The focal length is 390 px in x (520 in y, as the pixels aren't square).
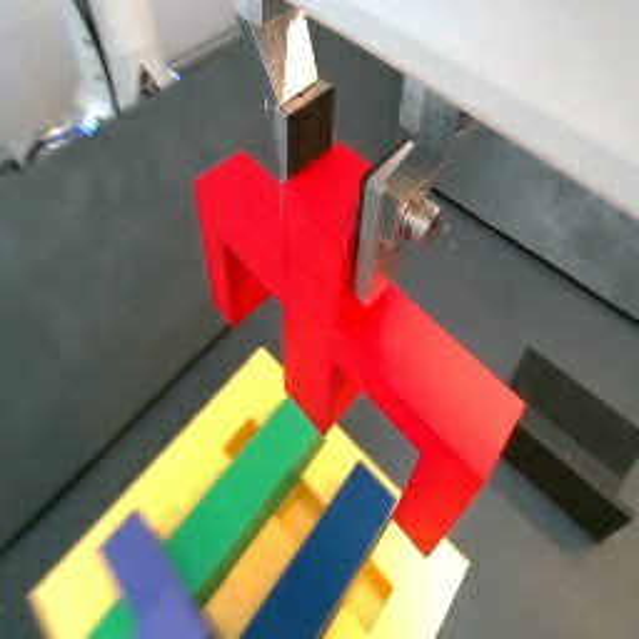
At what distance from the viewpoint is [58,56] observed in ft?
2.411

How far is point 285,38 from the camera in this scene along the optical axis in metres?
0.124

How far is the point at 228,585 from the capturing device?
284 mm

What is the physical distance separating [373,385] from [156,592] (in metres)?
0.190

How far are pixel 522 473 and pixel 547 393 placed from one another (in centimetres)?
7.1

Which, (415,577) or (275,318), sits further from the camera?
(275,318)

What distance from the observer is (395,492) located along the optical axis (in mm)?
318

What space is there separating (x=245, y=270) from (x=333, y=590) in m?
0.168

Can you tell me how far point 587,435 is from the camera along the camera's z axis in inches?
15.12

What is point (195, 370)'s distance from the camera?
1.450 feet

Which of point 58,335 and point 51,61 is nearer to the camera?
point 58,335

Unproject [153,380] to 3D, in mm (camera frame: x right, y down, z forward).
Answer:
(-169, 47, 416)

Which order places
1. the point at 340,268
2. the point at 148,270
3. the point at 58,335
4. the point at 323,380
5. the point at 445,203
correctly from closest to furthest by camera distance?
the point at 340,268, the point at 323,380, the point at 58,335, the point at 148,270, the point at 445,203

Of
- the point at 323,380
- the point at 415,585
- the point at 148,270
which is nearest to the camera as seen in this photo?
the point at 323,380

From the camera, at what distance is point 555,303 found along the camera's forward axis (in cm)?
49.1

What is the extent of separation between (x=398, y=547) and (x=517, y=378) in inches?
8.38

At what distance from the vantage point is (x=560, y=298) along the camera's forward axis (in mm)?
494

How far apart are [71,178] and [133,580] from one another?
0.286 meters

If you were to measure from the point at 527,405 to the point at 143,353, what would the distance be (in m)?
0.408

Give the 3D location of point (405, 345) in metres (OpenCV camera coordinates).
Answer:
(0.036, 0.007, 0.150)

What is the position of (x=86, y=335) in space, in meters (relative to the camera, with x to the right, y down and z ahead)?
(-0.222, 0.010, 0.382)

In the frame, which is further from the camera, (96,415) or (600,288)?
(600,288)

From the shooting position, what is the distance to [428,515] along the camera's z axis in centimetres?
15.7
